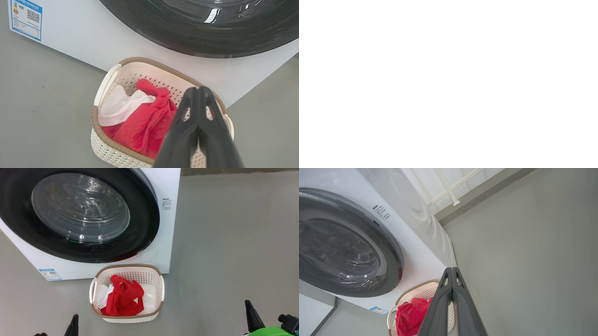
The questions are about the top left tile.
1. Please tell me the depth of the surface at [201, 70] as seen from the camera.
0.528 m
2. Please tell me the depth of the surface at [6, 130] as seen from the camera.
0.456 m
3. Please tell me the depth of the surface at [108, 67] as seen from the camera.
0.596 m
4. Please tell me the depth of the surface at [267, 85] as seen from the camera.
0.971 m
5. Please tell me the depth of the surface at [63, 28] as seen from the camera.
0.520 m
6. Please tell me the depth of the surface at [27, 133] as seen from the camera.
0.467 m
